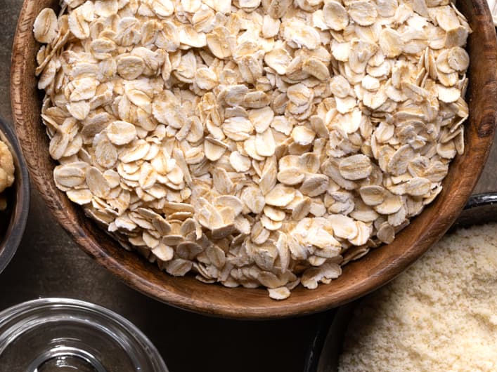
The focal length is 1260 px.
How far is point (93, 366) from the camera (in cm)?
55.1
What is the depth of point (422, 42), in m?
0.485
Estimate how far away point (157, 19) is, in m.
0.485
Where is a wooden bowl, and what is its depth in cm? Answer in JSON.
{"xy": [375, 258], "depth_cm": 48.8}
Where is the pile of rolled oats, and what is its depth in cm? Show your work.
Location: (254, 78)
Edge pixels: (41, 86), (467, 71)
Apparent span = sqrt((467 - 41)**2 + (86 - 71)**2) = 426 px
Real span ~ 16.4 cm
Depth = focal length * real span / apparent span = 1260 * 16.4 / 426 = 48.5 cm
